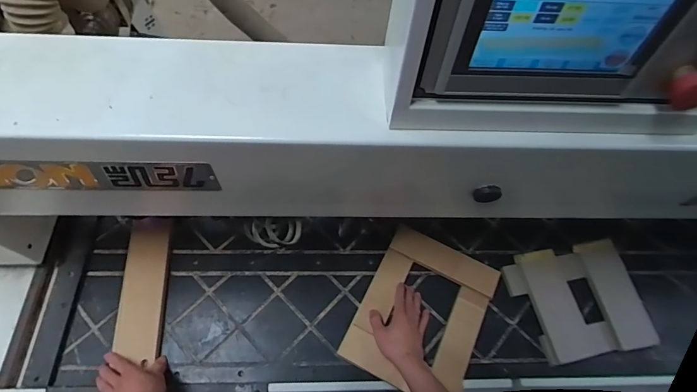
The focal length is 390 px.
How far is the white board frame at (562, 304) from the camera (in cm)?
85.3
